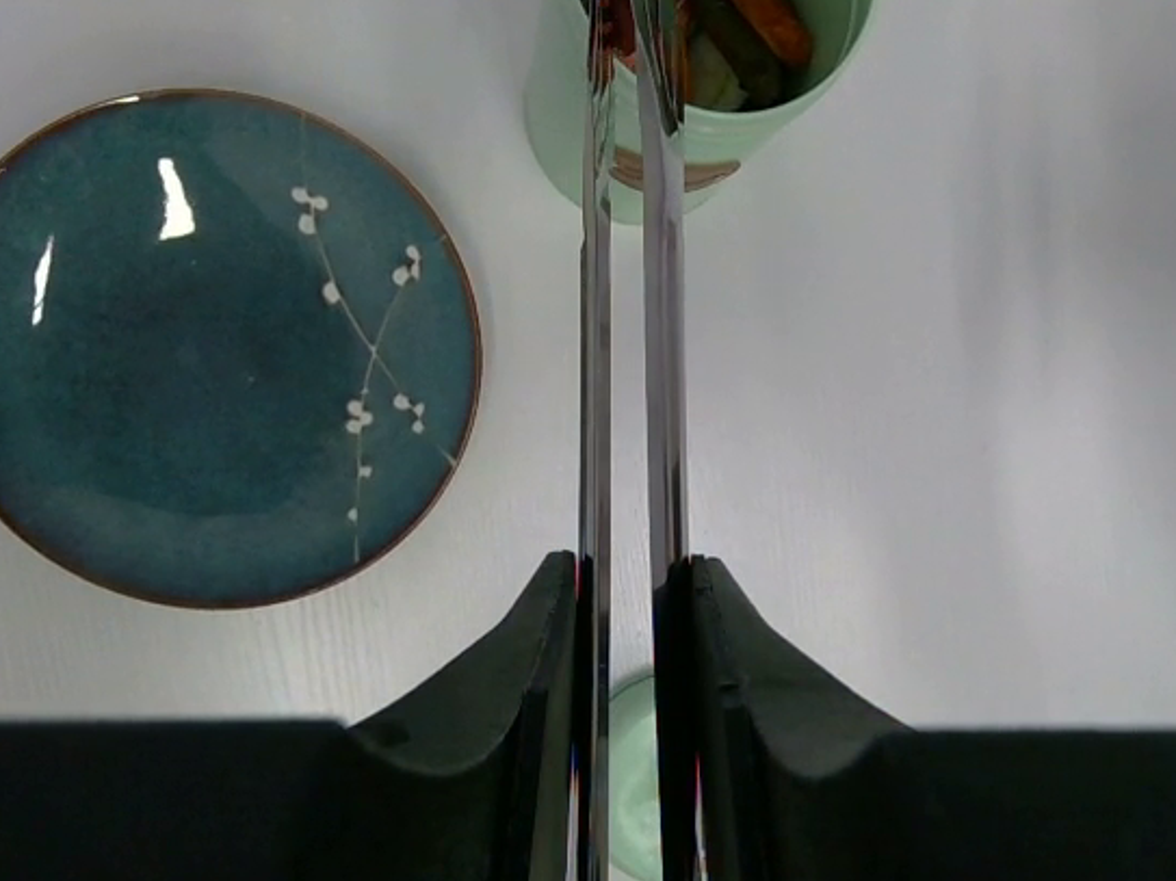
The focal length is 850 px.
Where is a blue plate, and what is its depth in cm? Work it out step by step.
Location: (221, 325)
Endpoints: (219, 94), (219, 607)
Size in the image = 607 - 94 = 513 px
True size ≈ 21.3 cm
Distance = focal length · true size / size in the image = 850 · 21.3 / 513 = 35.3 cm
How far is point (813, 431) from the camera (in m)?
0.433
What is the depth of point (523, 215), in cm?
39.7
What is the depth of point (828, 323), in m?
0.430
